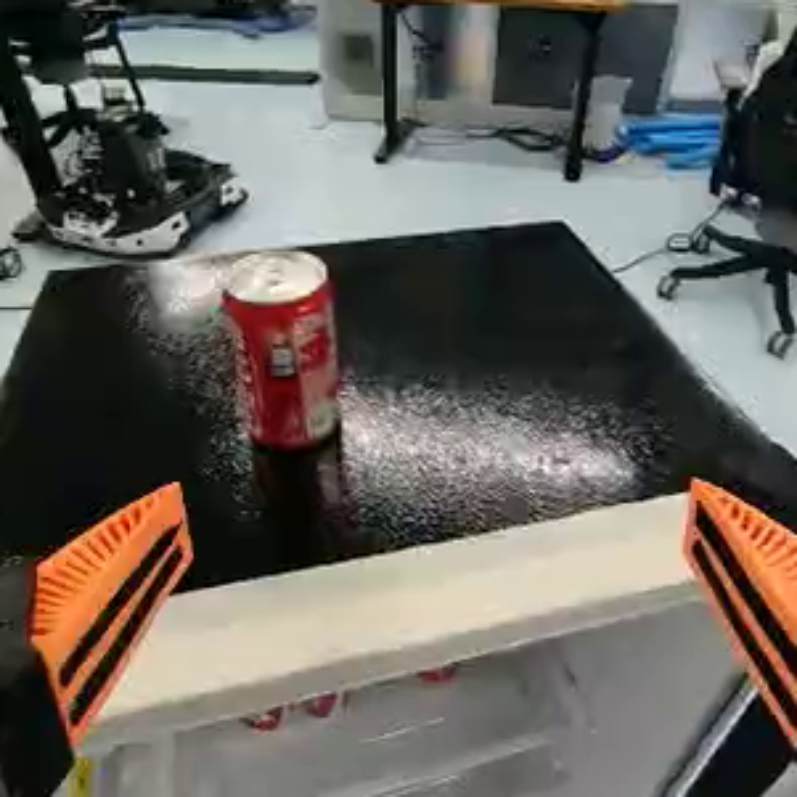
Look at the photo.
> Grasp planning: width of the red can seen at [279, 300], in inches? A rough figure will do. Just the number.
2
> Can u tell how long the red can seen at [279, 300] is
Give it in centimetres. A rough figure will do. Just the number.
11
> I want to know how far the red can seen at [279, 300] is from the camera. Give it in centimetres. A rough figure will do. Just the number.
32
